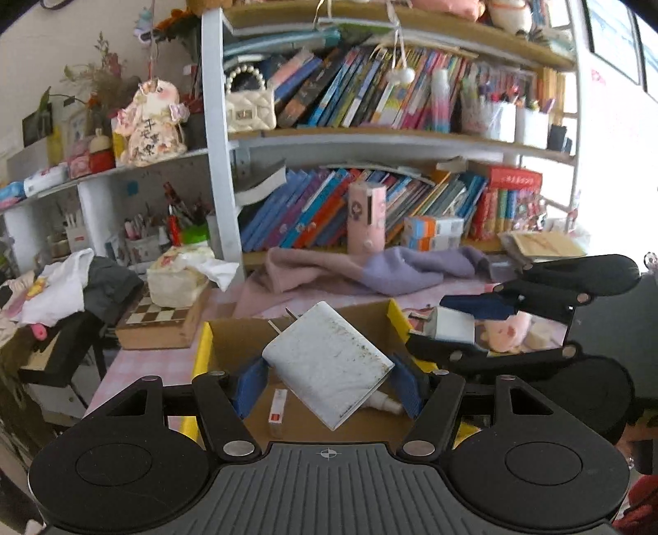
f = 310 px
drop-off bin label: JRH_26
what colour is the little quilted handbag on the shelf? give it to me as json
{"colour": "cream"}
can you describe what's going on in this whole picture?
a black robot gripper is holding a white, scuffed square block over an open box on a table. behind it there are shelves packed with books, pen holders and little decorations. the room looks lived in and pretty cluttered.
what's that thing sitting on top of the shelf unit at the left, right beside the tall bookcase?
it's a rounded floral fabric ornament that looks like a doll or stuffed figure.
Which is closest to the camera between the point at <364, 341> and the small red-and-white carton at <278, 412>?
The point at <364, 341>
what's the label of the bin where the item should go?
JRH_26
